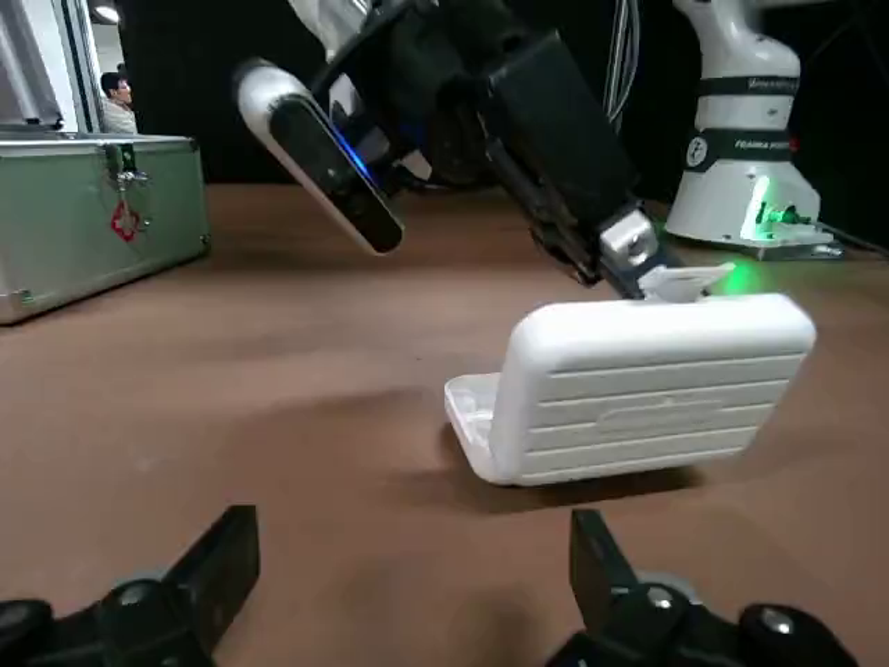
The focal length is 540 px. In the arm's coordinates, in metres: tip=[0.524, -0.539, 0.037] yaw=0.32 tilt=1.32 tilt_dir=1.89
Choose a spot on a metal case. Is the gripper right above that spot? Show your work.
Metal case: at (100, 209)
Going straight down, the gripper lands at: (419, 610)
Error right in the picture ≈ -0.275 m
Error up in the picture ≈ 0.306 m
Picture right, in the arm's axes = (cos(yaw), sin(yaw)) = (cos(0.32), sin(0.32)) = (0.949, 0.315)
Picture up, in the arm's axes = (-sin(yaw), cos(yaw)) = (-0.315, 0.949)
Move = error right × picture right + error up × picture up = -0.275 × (0.949, 0.315) + 0.306 × (-0.315, 0.949) = (-0.357, 0.204) m
New position = tip + move = (0.524, -0.539) + (-0.357, 0.204) = (0.167, -0.335) m
Length of the move = √((-0.357)² + 0.204²) = 0.411 m
Lined up (within 0.02 m)? 0.411 ≥ 0.02, so no
